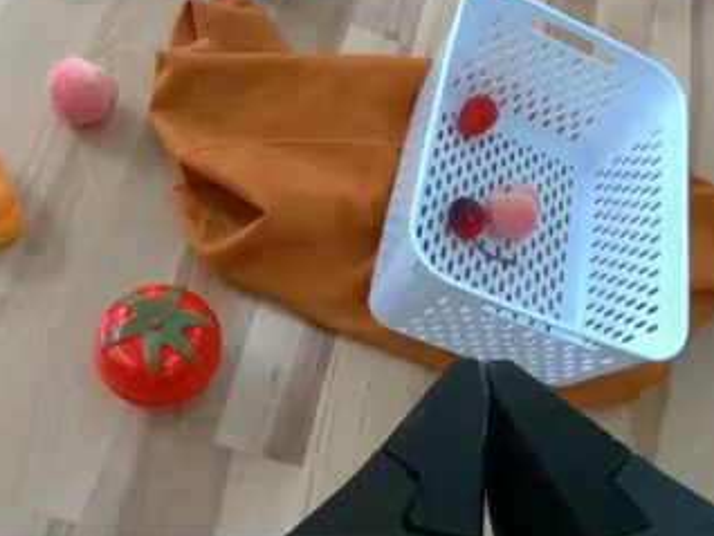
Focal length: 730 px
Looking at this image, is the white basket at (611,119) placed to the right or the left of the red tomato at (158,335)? Right
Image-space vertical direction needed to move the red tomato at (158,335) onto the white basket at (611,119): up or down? Up
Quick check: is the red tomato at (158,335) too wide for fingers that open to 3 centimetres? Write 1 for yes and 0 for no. 1
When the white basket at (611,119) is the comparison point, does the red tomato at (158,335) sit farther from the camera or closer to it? Closer
